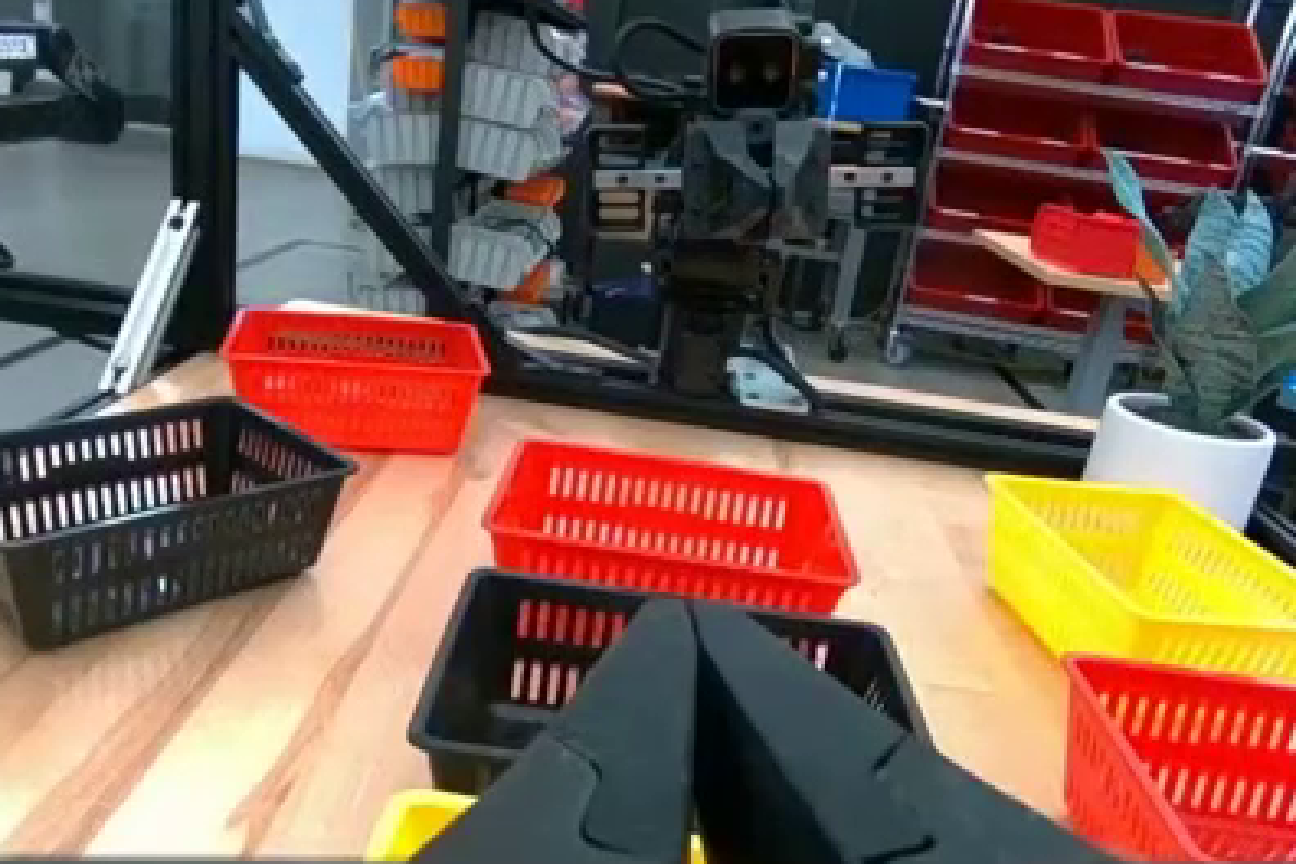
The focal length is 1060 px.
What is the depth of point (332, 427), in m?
0.611
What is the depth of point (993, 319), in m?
4.476
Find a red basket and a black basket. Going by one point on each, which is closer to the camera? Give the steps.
Red basket: pixel (368, 378), depth ~ 59.9 cm
Black basket: pixel (86, 554), depth ~ 38.9 cm
Depths: 38.9 < 59.9
Answer: black basket
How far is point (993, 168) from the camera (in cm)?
417.5
